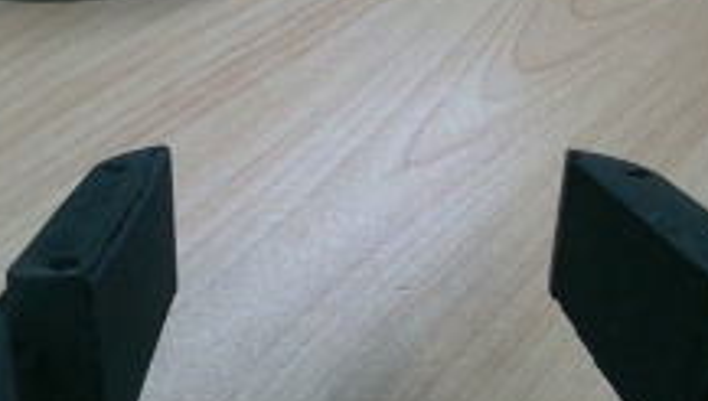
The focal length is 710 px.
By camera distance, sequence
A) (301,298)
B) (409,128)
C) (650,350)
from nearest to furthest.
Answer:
(650,350) → (301,298) → (409,128)

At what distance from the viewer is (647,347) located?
0.083 metres

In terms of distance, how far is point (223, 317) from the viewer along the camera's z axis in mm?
145

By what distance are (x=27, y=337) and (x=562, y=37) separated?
0.558 ft

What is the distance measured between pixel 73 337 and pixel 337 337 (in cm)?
8.0

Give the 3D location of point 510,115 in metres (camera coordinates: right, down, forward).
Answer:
(0.039, -0.022, 0.182)

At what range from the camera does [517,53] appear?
19.6 cm

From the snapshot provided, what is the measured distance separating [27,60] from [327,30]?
0.084 m

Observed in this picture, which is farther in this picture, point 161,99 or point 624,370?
point 161,99

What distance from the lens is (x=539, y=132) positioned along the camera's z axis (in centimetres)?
17.9

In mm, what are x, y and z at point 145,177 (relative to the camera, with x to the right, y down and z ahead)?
(-27, -3, 90)

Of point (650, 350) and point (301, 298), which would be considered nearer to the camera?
point (650, 350)

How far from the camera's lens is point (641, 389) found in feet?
0.277

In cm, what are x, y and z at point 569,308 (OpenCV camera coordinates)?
(2.9, 1.5, 10.1)

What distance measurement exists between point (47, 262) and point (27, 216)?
0.322 ft

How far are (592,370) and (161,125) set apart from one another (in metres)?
0.113

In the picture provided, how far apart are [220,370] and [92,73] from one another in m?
0.094

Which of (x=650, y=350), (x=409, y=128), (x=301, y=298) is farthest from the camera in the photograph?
(x=409, y=128)

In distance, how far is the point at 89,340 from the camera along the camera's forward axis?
7.0 cm

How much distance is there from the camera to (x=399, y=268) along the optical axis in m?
0.154

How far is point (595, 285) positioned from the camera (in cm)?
9.3

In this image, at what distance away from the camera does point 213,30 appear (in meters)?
0.198

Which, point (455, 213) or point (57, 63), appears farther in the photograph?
point (57, 63)
